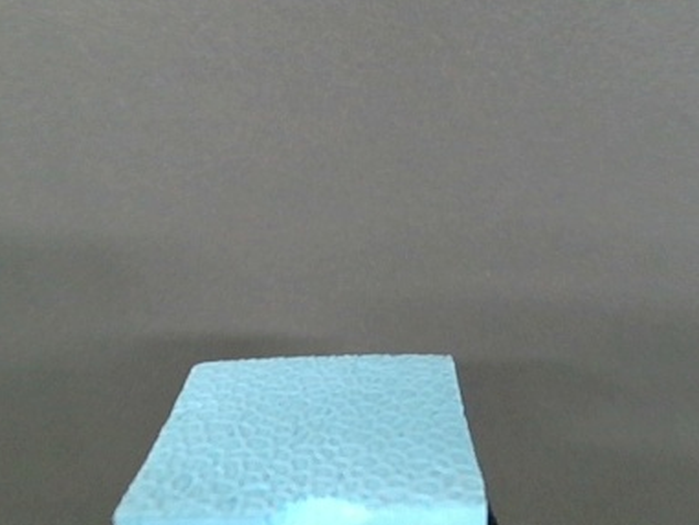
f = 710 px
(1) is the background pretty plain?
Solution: yes, it's plain
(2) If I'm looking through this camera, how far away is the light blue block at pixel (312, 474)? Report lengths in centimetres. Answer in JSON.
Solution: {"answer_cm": 11.7}
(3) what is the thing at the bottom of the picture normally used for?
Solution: it looks like a piece of foam, which is normally used for padding or packing.
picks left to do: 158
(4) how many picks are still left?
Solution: 158 picks
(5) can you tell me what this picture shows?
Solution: a light blue, foam-like block with a bumpy texture sits at the bottom of the view against a grey background.
